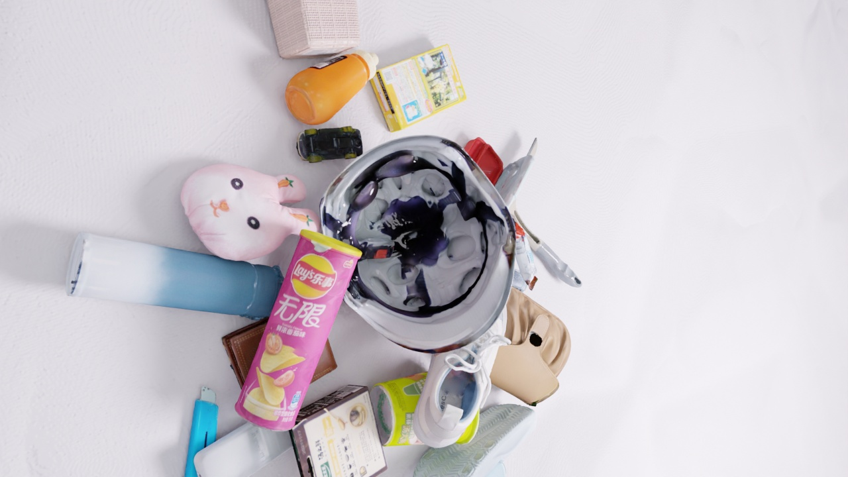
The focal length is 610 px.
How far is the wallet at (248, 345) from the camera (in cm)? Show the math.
Opposite edges: (226, 354), (331, 347)
Actual size across the view ≈ 12.6 cm
Apparent size = √((331 − 226)² + (354 − 347)²) = 105 px
Depth = focal length × actual size / apparent size = 610 × 12.6 / 105 = 73.2 cm
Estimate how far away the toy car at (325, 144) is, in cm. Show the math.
Opposite edges: (296, 148), (362, 141)
Actual size across the view ≈ 8.5 cm
Apparent size = √((362 − 296)² + (148 − 141)²) = 66 px
Depth = focal length × actual size / apparent size = 610 × 8.5 / 66 = 78.6 cm
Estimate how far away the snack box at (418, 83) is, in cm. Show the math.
Opposite edges: (378, 104), (459, 74)
Actual size across the view ≈ 12.3 cm
Apparent size = √((459 − 378)² + (104 − 74)²) = 86 px
Depth = focal length × actual size / apparent size = 610 × 12.3 / 86 = 87.2 cm
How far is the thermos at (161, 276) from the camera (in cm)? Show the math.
Opposite edges: (69, 262), (278, 293)
Actual size across the view ≈ 22.5 cm
Apparent size = √((278 − 69)² + (293 − 262)²) = 211 px
Depth = focal length × actual size / apparent size = 610 × 22.5 / 211 = 65.0 cm
